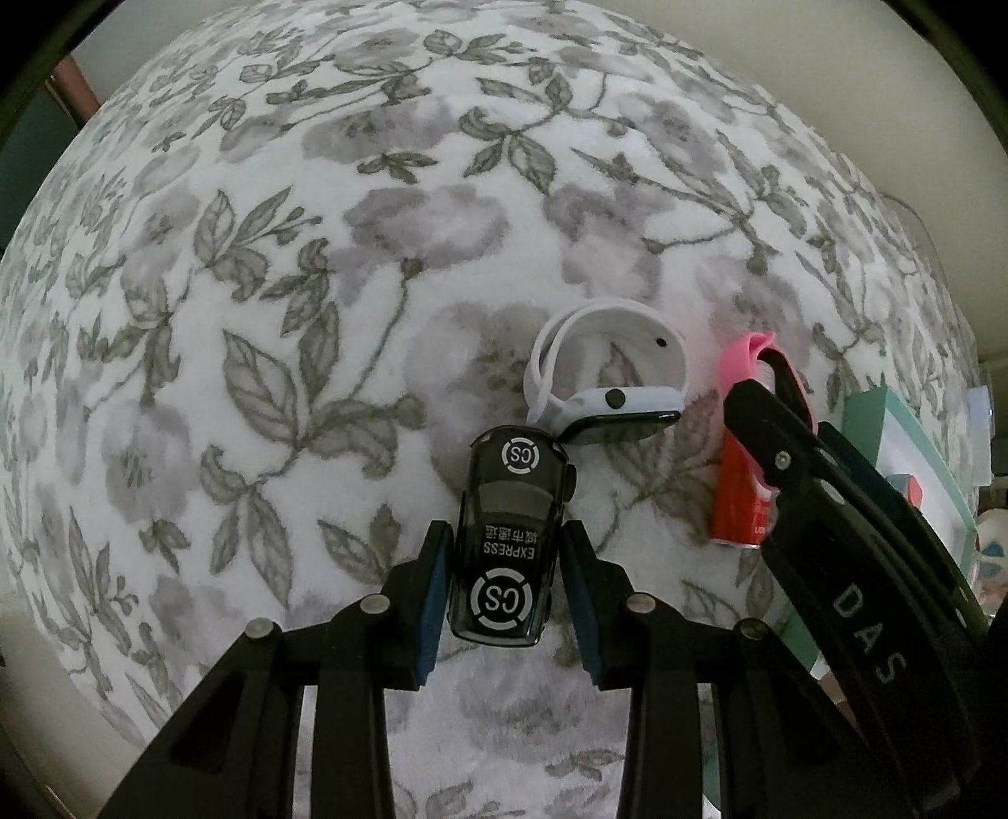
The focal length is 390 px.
How wide must the gripper open to fit around the black toy car at (523, 479)? Answer in mm. A rough figure will do. Leave out the unit.
Answer:
30
distance camera the black toy car at (523, 479)
Answer in mm. A rough figure will do. Leave out the unit.
Answer:
116
